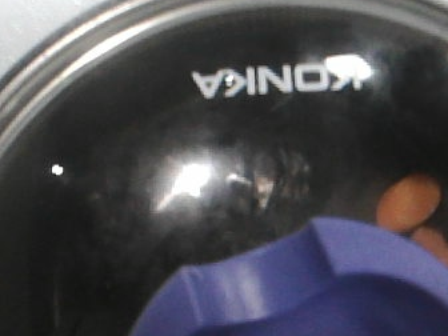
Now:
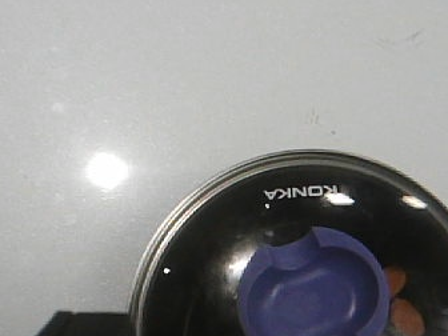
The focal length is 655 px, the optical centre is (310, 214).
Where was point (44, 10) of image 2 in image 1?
out of view
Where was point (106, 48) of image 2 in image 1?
out of view
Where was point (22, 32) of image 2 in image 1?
out of view
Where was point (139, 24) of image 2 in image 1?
out of view
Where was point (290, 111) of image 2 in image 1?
out of view
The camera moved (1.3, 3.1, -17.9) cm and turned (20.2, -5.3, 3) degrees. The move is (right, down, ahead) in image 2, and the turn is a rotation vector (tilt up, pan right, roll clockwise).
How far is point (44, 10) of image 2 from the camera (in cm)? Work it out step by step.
Same point in image 1: out of view, so can't triangulate
Estimated depth ≈ 46.1 cm
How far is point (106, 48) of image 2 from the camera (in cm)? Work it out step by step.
Same point in image 1: out of view, so can't triangulate
Estimated depth ≈ 45.2 cm
